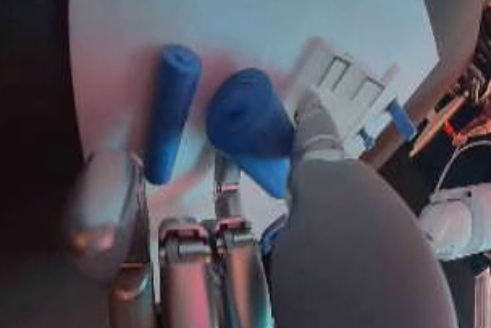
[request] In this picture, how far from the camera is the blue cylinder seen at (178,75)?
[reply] 2.5 inches.
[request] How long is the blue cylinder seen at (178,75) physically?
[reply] 2.1 inches.
